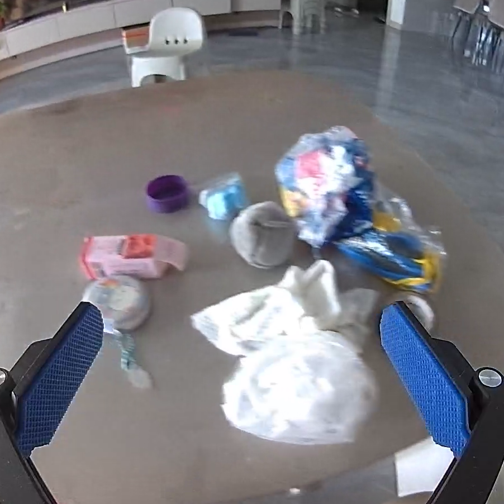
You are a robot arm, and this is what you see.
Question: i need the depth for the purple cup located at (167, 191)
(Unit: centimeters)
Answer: 38.7 centimeters

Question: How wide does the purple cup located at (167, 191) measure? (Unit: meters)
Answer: 0.049 meters

